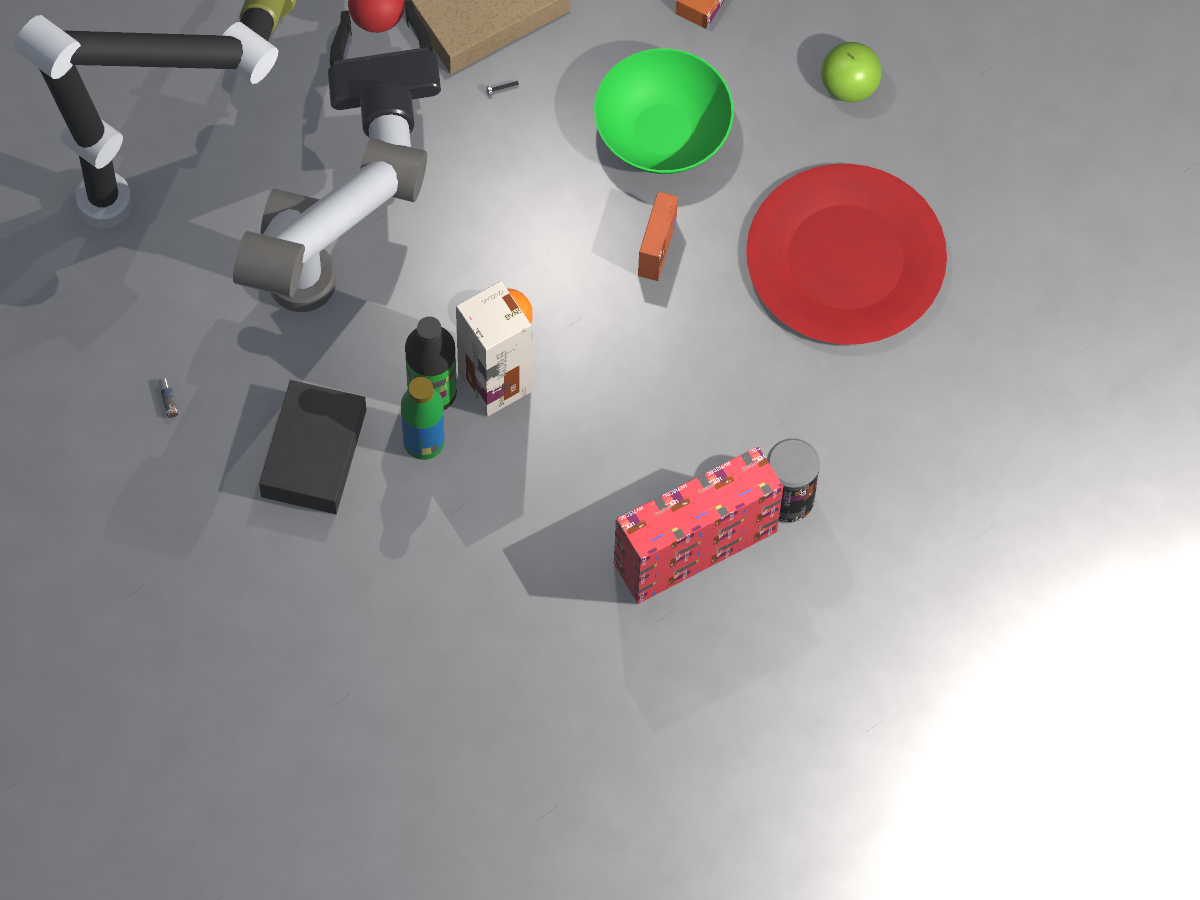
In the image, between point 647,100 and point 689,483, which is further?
point 647,100

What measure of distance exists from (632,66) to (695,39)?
0.114 meters

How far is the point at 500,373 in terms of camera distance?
18.010 ft

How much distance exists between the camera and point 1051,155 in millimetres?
5746

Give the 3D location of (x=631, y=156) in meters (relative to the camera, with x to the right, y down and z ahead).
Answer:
(0.041, -0.381, 5.719)

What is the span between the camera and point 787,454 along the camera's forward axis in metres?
5.440

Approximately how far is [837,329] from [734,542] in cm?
33.7

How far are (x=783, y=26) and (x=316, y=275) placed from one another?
2.371ft

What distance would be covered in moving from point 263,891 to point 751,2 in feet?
4.504

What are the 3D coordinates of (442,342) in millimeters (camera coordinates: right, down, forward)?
(-195, -133, 5448)

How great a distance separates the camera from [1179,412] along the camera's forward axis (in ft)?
18.387

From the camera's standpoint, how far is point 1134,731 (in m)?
5.434

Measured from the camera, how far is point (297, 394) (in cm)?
554.7

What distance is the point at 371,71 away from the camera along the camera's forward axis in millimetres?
5641

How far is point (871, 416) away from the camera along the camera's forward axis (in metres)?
5.596
